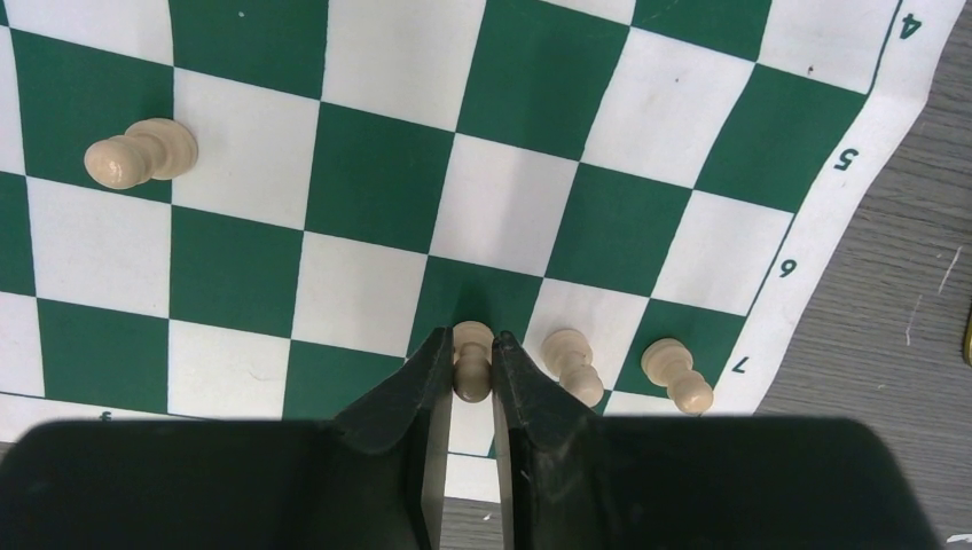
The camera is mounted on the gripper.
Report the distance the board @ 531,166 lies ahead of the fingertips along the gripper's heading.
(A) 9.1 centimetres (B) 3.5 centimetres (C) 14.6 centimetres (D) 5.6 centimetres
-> B
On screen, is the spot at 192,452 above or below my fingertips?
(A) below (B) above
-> A
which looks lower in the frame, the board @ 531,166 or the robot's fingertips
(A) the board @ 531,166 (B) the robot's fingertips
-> B
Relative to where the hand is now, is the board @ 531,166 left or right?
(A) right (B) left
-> A
